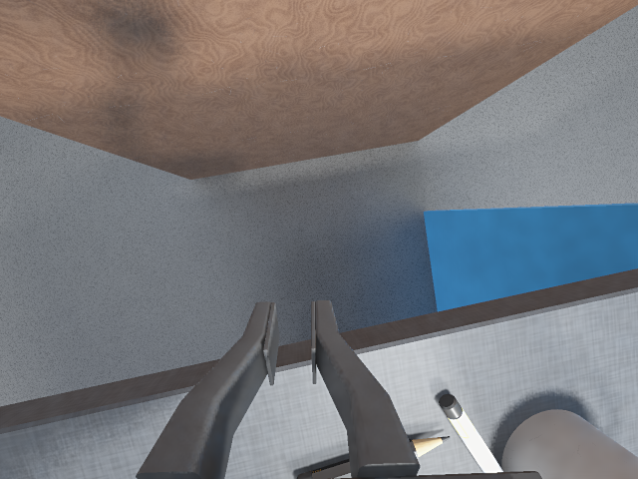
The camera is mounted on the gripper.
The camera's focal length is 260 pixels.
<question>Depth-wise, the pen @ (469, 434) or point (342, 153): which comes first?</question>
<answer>The pen @ (469, 434) is nearer the lens.</answer>
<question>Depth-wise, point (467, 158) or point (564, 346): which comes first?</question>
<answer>Point (564, 346) is nearer the lens.</answer>
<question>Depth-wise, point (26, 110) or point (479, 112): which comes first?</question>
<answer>Point (26, 110) is nearer the lens.</answer>
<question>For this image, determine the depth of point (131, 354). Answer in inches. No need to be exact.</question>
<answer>40 inches from the camera.</answer>
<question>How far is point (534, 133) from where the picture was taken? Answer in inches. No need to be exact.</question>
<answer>It's about 42 inches away.</answer>
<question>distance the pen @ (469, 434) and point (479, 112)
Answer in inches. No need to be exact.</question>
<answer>About 48 inches, straight-line.</answer>
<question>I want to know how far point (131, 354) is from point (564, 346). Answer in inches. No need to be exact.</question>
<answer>Best guess: 51 inches.</answer>
